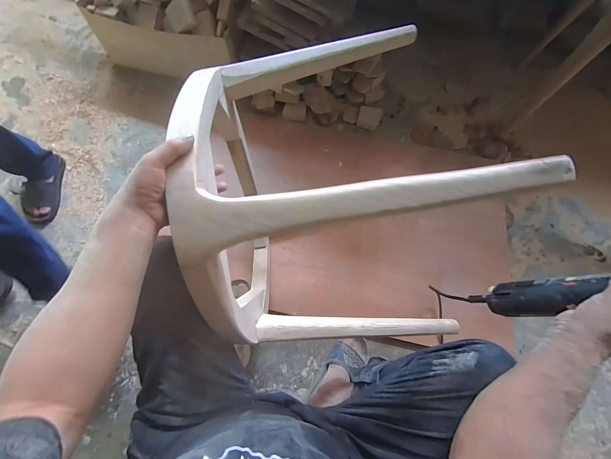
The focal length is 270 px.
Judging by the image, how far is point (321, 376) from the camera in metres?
0.73

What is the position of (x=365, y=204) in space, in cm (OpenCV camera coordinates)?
(6.9, -2.9, 31.3)

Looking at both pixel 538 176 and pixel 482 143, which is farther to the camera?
pixel 482 143

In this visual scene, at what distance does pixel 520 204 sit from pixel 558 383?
0.93m

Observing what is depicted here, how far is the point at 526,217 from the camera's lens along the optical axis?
0.99 m

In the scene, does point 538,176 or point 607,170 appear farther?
point 607,170

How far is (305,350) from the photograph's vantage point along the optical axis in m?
0.79

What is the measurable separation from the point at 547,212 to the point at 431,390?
0.98m

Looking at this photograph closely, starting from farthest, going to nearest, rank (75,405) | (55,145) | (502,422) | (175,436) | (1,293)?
(55,145) > (1,293) > (175,436) > (502,422) > (75,405)

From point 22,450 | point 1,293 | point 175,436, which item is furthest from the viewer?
point 1,293

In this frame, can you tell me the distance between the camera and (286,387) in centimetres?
74.4

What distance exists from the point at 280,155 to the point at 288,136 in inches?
3.96

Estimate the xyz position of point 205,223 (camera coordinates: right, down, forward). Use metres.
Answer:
(-0.124, -0.008, 0.331)

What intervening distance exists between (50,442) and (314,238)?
2.373 ft

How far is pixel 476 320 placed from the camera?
2.634ft

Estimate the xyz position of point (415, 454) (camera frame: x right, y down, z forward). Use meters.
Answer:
(0.156, 0.318, 0.381)

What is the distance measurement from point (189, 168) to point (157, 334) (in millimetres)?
240

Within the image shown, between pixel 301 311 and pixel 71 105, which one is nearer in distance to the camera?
pixel 301 311

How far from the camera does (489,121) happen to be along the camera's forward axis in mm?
1136

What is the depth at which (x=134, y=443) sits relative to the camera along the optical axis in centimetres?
39.8

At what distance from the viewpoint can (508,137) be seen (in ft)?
3.62

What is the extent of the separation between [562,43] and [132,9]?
1.73 meters

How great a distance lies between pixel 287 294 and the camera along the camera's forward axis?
2.690ft
